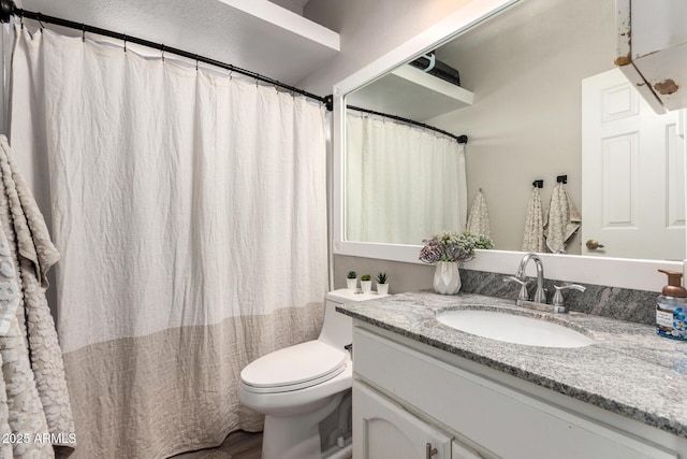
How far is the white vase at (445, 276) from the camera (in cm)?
121.9
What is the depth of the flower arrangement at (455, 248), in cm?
123.3
